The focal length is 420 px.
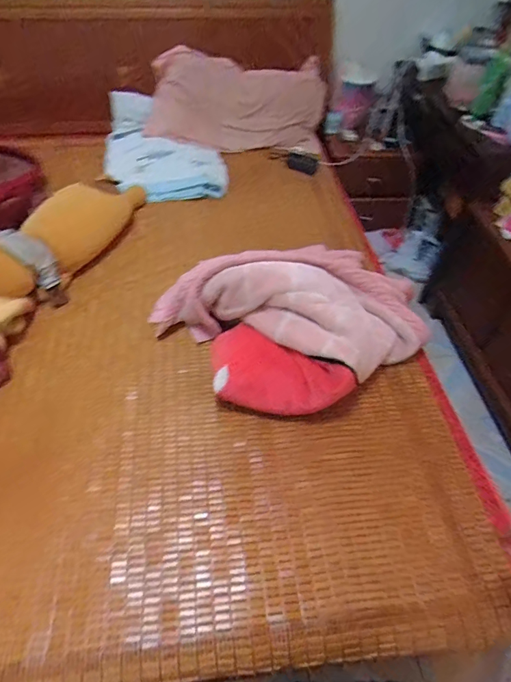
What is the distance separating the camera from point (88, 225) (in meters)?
1.385

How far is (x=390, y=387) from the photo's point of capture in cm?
109.7

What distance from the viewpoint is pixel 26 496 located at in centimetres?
88.8

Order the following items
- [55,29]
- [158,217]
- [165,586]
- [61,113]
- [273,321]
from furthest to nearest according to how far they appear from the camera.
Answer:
[61,113] > [55,29] > [158,217] > [273,321] > [165,586]

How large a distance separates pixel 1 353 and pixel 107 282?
14.67 inches

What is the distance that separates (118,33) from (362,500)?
2.012 meters

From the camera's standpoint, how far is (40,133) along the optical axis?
1.952 metres

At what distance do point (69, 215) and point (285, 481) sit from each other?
1.081m

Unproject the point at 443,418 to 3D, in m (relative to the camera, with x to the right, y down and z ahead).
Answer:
(0.480, 0.197, 1.065)

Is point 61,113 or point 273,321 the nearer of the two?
point 273,321

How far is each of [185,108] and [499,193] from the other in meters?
1.381

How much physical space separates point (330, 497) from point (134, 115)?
6.050 ft

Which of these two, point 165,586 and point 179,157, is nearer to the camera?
point 165,586

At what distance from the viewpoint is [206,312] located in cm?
107.8

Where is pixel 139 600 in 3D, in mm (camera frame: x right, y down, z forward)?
(-213, 480, 774)

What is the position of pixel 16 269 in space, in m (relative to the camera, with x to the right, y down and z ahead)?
(-0.645, -0.194, 1.133)

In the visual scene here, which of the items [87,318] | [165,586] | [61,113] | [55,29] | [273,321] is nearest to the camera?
[165,586]

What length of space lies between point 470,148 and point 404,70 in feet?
2.006

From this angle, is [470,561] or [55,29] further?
[55,29]

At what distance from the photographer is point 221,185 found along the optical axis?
5.374 ft

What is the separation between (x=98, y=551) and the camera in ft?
2.685

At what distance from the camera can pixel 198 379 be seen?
3.477 ft

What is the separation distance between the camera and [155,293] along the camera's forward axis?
126.2 centimetres
